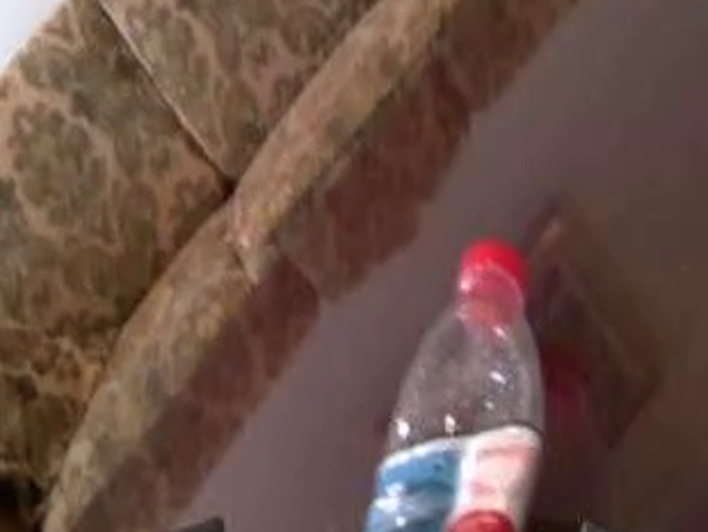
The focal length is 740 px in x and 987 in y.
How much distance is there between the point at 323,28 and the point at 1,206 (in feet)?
2.590

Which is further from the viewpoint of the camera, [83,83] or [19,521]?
[83,83]

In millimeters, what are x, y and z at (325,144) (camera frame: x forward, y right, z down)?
(1202, -45, -145)

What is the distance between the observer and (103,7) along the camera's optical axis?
5.609ft

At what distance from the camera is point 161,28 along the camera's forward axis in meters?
1.693

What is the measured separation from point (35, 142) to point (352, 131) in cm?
89.5

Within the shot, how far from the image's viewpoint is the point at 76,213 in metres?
1.693

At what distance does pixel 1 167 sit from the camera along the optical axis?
66.49 inches

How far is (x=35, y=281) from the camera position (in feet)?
5.545

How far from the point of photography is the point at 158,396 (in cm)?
120.1

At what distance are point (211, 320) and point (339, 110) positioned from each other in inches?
13.02

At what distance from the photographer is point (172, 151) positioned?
170.5 centimetres

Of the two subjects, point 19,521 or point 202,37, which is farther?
point 202,37

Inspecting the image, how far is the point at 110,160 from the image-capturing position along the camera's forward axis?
1697 mm

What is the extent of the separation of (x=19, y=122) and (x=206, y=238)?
52.3cm

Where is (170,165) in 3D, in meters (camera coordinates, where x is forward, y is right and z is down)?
(1.704, -0.418, -0.171)
